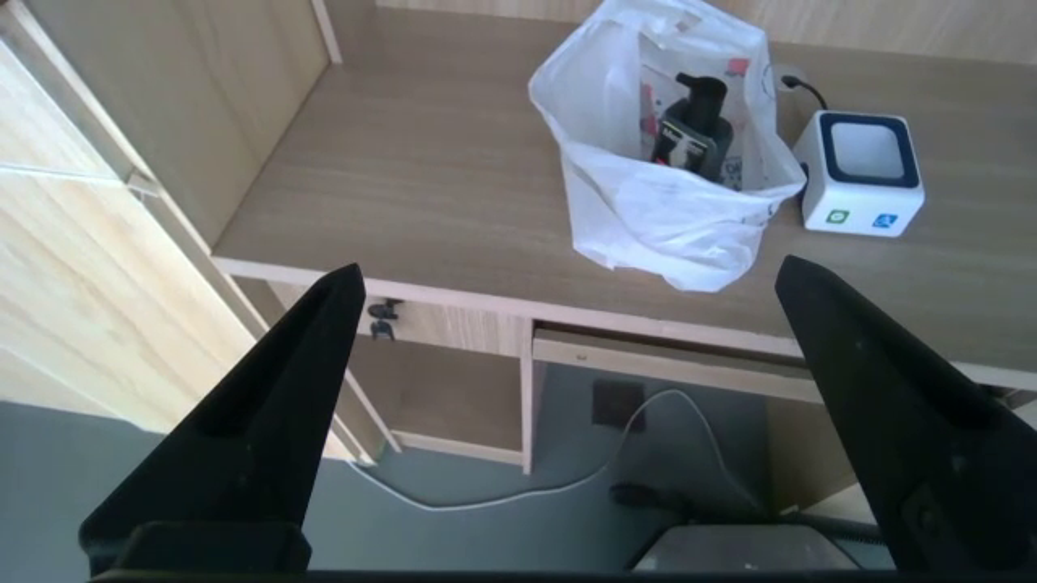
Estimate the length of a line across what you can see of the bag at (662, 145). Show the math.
Real size: about 21.8 cm
Edge pixels: (563, 173), (774, 114)
Apparent size = sqrt((774 - 563)^2 + (173 - 114)^2) = 219 px
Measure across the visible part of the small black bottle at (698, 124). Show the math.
Real size: about 6.1 cm
Edge pixels: (665, 113), (731, 135)
Apparent size = sqrt((731 - 665)^2 + (135 - 113)^2) = 70 px
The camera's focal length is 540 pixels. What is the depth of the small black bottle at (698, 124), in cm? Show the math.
Distance from the camera = focal length * real size / apparent size = 540 * 6.1 / 70 = 47.1 cm
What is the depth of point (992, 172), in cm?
58.8
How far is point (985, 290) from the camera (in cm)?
50.1
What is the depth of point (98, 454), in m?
1.128
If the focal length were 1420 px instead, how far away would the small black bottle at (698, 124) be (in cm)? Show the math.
Distance from the camera = focal length * real size / apparent size = 1420 * 6.1 / 70 = 123.7 cm
